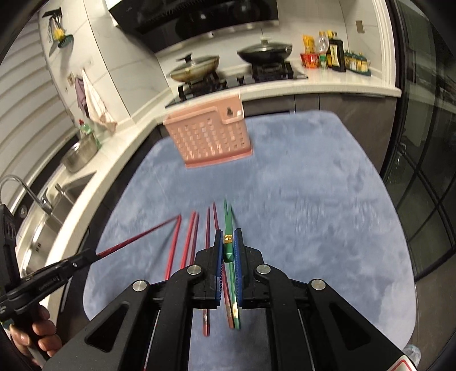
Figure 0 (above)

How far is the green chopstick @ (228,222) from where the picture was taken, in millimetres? 314
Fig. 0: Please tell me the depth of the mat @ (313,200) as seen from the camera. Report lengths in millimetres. 300
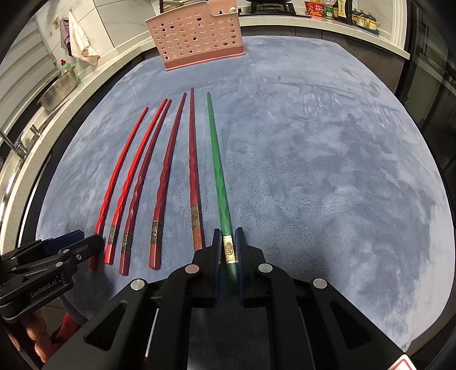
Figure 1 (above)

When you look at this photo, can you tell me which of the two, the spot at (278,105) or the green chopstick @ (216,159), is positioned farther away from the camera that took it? spot at (278,105)
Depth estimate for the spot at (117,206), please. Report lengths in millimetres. 154
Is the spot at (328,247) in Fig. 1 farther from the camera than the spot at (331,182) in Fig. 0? no
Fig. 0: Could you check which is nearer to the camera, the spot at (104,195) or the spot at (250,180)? spot at (250,180)
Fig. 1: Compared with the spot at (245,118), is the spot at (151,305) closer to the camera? yes
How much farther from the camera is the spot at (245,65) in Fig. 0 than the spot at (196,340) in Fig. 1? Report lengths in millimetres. 929
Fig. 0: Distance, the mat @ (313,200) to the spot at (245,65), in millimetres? 1168
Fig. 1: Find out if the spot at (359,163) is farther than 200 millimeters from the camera no
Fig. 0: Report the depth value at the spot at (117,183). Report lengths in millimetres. 554
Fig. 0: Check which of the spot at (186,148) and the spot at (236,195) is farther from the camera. spot at (186,148)
